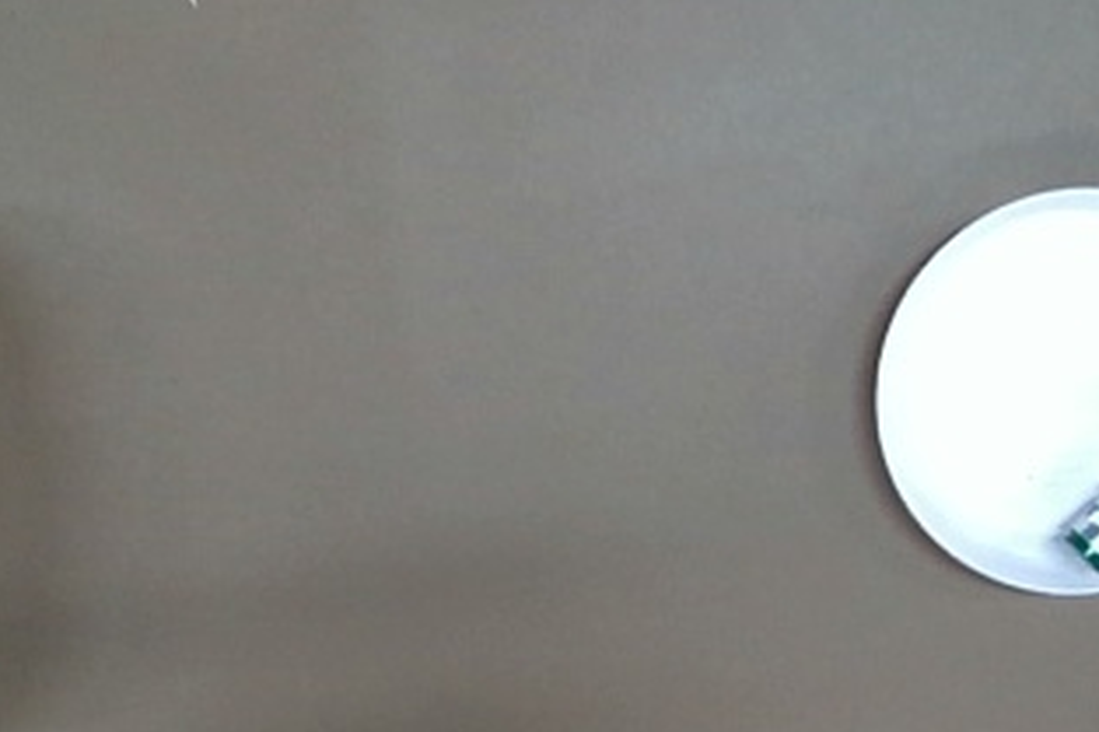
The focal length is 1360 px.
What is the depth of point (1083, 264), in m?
0.617
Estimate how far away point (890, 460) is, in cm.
62.2
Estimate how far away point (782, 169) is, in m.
0.620
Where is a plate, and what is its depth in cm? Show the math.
Location: (1086, 320)
Endpoints: (1079, 190), (1079, 593)
Apparent span = 593 - 190 = 403 px
Real span ≈ 18.4 cm
Depth = focal length × real span / apparent span = 1360 × 18.4 / 403 = 62.1 cm
